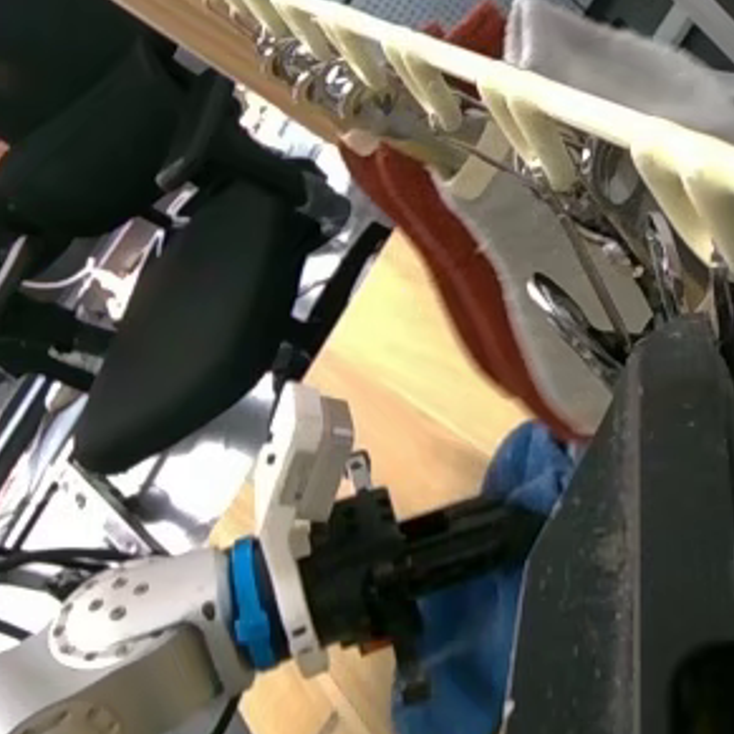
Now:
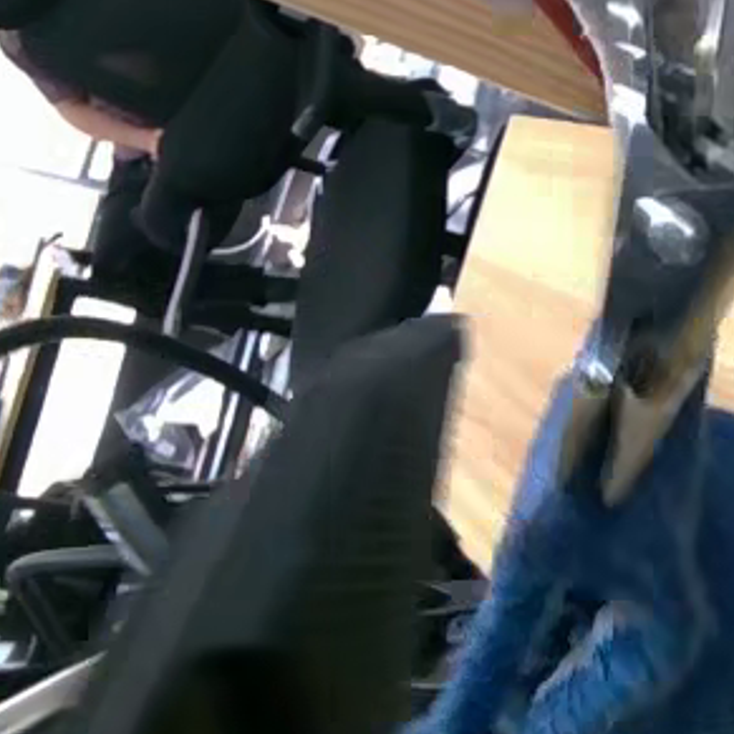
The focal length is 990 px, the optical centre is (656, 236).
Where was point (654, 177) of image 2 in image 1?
moved
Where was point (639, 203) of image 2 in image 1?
moved
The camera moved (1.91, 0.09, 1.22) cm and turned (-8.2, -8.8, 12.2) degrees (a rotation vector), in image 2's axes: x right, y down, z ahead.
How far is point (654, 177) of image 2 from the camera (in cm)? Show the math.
Same point in image 1: it moved, so can't triangulate
Depth by eye ≈ 10.6 cm
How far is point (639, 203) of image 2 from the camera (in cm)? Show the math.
Same point in image 1: it moved, so can't triangulate
Depth by eye ≈ 10.7 cm
